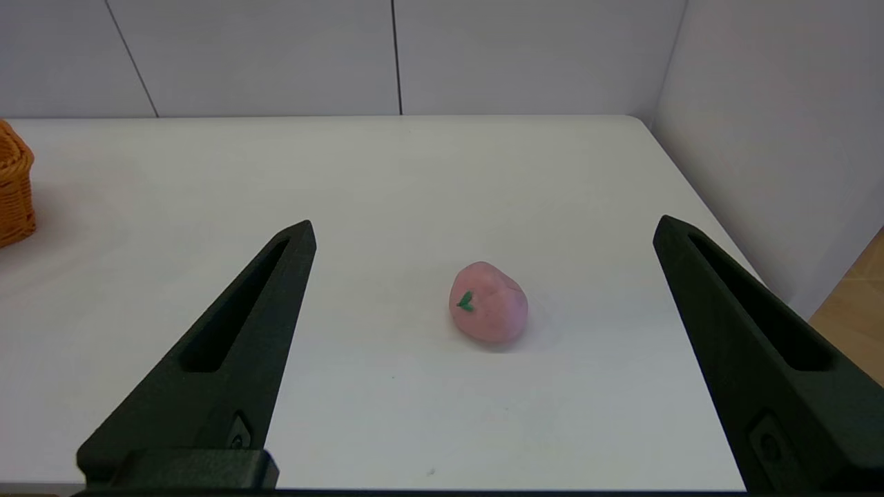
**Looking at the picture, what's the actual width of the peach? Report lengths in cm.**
Approximately 6.5 cm.

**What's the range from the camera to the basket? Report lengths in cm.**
Approximately 44.7 cm.

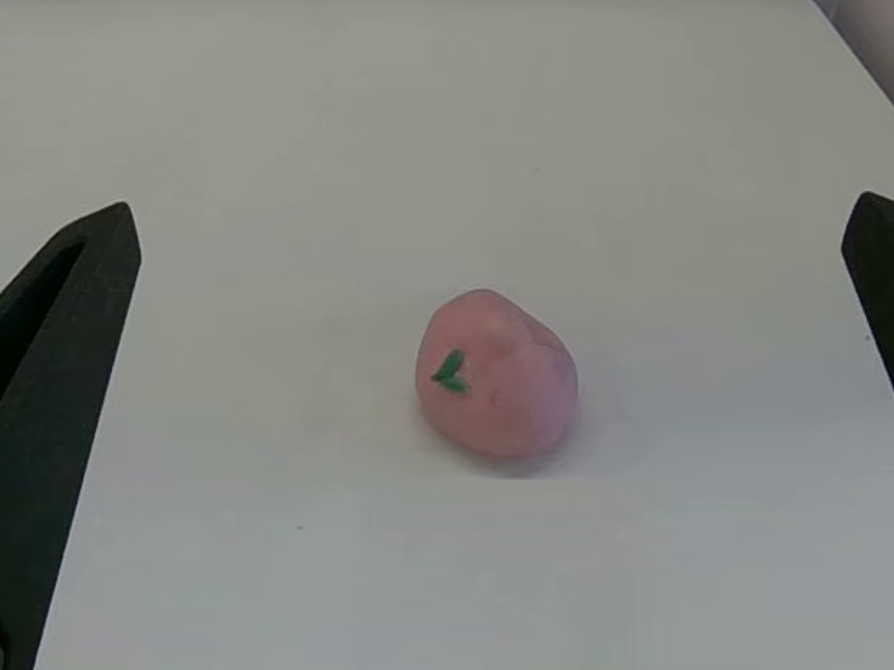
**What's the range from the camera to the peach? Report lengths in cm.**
Approximately 33.3 cm.

